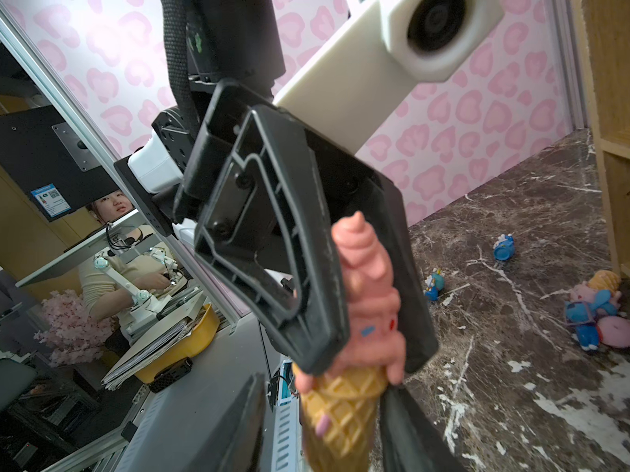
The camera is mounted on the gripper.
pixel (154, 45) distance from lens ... 574 millimeters
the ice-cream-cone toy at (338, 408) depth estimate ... 75 millimeters
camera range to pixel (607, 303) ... 269 millimeters
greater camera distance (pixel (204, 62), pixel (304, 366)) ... Pixel (204, 62)
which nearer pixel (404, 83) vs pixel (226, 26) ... Pixel (404, 83)
